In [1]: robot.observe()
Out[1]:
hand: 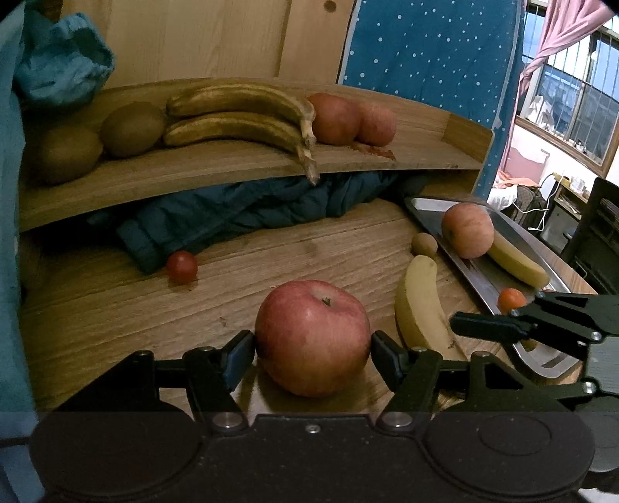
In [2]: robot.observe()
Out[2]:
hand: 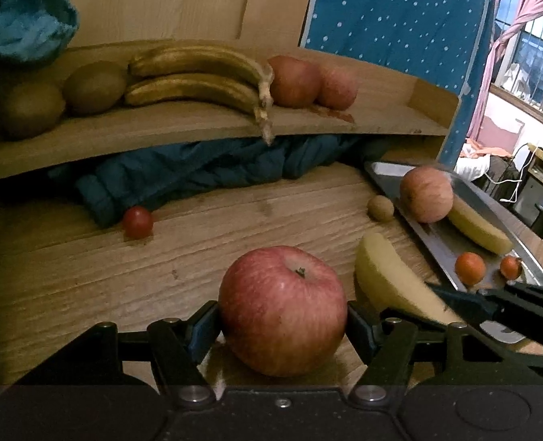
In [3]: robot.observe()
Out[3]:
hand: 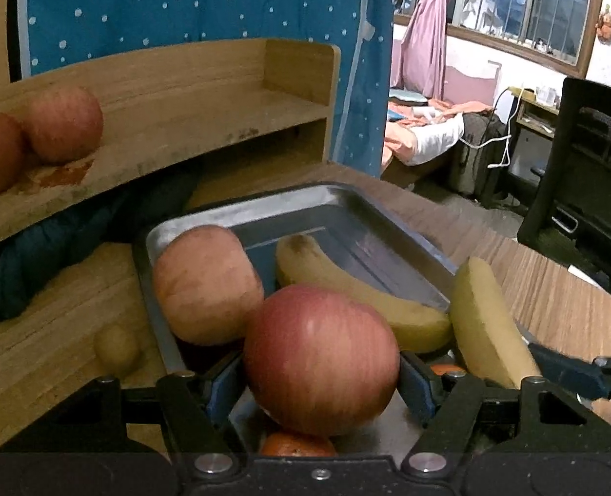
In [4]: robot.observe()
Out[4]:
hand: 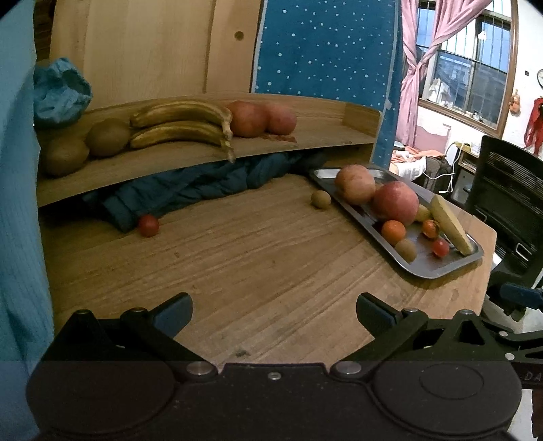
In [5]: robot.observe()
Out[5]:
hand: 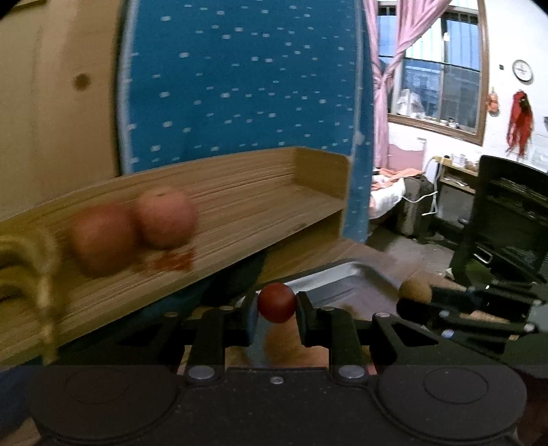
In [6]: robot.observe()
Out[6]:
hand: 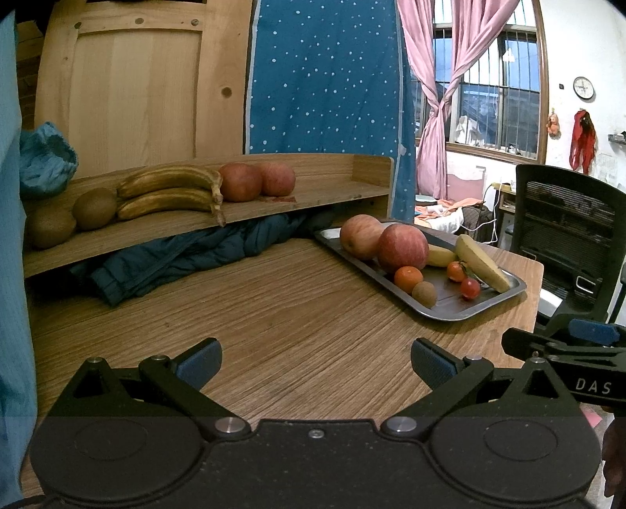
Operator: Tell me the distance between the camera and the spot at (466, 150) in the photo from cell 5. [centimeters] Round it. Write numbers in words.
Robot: One hundred sixty-six centimetres
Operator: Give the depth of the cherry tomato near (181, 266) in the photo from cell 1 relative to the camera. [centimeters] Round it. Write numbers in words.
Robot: Twenty centimetres
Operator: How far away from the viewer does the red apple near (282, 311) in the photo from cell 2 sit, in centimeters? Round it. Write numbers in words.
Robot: Twelve centimetres
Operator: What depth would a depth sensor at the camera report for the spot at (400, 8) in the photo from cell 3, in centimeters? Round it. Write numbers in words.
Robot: Two hundred twenty-two centimetres
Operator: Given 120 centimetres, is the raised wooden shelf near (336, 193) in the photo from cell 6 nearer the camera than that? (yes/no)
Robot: Yes
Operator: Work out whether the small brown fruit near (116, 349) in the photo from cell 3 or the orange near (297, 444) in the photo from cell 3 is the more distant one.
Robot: The small brown fruit
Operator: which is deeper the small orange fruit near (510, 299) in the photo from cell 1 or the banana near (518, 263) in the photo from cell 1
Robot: The banana
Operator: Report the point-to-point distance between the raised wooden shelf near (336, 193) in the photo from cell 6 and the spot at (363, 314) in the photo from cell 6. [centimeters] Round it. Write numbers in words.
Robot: Thirty-one centimetres
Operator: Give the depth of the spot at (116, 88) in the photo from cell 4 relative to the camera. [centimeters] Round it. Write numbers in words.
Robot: Twenty-eight centimetres
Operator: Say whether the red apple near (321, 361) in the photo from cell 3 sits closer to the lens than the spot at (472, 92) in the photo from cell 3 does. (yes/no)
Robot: Yes
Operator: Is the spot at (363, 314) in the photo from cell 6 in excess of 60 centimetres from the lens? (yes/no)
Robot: No
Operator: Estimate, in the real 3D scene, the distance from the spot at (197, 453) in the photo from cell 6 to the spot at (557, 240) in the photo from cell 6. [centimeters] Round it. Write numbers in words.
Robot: One hundred seven centimetres
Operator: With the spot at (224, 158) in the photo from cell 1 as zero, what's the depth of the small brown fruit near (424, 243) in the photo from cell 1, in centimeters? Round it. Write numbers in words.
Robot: Four centimetres
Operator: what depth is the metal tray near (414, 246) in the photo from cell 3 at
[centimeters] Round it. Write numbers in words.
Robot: Twenty-seven centimetres
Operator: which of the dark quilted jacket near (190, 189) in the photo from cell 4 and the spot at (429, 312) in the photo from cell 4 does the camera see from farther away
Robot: The dark quilted jacket near (190, 189) in the photo from cell 4
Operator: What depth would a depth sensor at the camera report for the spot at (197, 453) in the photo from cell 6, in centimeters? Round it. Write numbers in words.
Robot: Five centimetres
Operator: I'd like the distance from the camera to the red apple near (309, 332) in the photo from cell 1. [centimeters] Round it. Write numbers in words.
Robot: Thirteen centimetres
